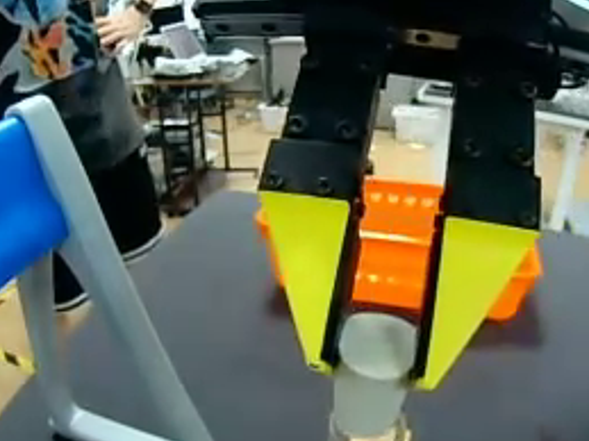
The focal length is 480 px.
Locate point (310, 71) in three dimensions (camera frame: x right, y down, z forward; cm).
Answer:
(0.3, -3.8, 12.0)

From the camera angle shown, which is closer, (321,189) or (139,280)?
(321,189)

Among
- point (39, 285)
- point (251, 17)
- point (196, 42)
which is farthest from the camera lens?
point (196, 42)

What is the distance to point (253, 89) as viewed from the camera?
5196mm

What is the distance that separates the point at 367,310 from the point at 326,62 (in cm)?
40.4

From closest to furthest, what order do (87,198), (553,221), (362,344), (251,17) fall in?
(362,344) → (251,17) → (87,198) → (553,221)

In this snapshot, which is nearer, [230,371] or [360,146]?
[360,146]

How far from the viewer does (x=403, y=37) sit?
128mm

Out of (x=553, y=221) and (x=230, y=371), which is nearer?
(x=230, y=371)

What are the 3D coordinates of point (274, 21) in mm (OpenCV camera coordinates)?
(-7, -60, 137)

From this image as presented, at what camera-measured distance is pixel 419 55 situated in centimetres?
13.5

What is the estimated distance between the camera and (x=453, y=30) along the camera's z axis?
0.392ft

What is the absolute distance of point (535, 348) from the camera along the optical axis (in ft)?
1.401

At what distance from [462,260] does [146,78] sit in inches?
96.81

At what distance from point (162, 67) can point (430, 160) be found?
6.320ft

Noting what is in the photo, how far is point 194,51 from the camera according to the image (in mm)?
2534

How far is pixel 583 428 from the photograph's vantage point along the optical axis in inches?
13.00

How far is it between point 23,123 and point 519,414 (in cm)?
41.5

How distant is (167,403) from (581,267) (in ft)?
1.799

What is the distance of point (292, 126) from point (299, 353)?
0.358m

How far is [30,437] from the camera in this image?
1.133ft

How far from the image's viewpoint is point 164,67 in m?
2.181

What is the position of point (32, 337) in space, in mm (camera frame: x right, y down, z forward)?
(-186, 74, 297)
